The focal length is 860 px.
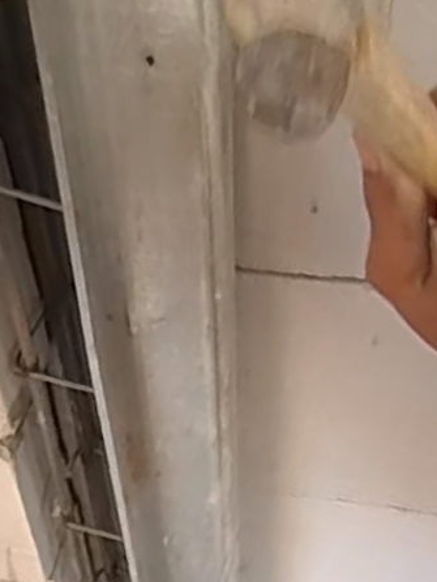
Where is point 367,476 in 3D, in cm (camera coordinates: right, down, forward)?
(10.3, 12.9, 58.2)

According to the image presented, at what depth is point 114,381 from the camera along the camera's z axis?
1.751 ft

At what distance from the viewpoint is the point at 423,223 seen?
29.9 centimetres

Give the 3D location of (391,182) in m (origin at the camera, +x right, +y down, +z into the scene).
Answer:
(0.057, -0.035, 0.290)

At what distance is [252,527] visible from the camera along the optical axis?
63.2 cm

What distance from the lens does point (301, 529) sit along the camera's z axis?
631mm

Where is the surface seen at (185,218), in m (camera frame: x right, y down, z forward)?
(-0.017, -0.036, 0.448)

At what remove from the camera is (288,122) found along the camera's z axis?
195 mm

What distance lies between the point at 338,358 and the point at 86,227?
167mm

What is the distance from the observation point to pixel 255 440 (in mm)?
565

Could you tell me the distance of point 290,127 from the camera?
0.195 meters

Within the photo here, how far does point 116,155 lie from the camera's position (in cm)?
42.9

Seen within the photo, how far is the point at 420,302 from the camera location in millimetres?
317

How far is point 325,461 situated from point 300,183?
221mm
